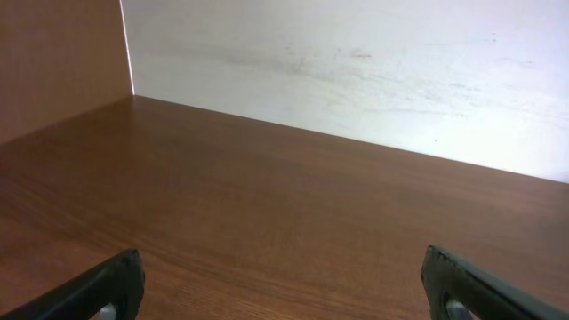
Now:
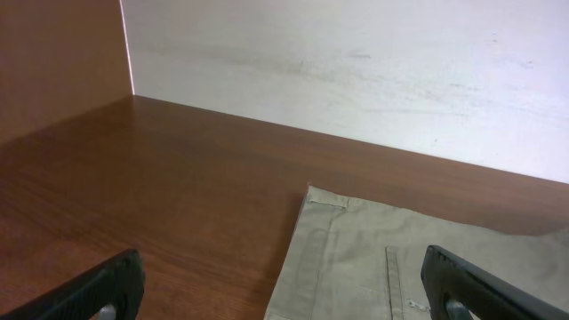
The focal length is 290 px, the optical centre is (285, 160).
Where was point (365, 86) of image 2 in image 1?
[366, 86]
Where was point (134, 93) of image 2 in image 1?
[134, 93]
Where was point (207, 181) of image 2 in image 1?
[207, 181]
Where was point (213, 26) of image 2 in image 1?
[213, 26]
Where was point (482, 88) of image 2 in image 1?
[482, 88]
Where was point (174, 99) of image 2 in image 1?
[174, 99]
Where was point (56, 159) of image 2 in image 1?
[56, 159]
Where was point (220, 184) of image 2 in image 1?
[221, 184]
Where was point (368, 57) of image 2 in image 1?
[368, 57]
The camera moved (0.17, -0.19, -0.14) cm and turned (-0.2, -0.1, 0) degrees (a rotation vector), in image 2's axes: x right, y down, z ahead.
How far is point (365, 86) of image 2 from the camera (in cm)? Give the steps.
Match in image 1: (366, 86)
Lens distortion: small
Without the rotation = (366, 86) rotated by (0.2, 0.1, 0) degrees = (367, 85)
Disparity in x = 367 - 365 = 2 px, too small to triangulate
Estimated depth ≈ 57.0 cm
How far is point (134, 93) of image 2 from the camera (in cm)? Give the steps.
Match in image 1: (134, 93)
Lens distortion: small
Without the rotation = (134, 93) rotated by (0.2, 0.1, 0) degrees = (135, 92)
Disparity in x = 135 - 134 = 1 px, too small to triangulate
Estimated depth ≈ 71.8 cm
